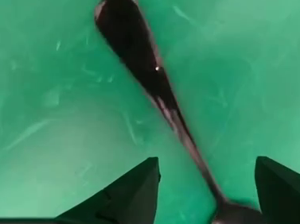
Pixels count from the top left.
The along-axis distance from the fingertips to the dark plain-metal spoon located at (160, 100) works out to 0.02 m.
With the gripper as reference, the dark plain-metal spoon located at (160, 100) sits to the left.
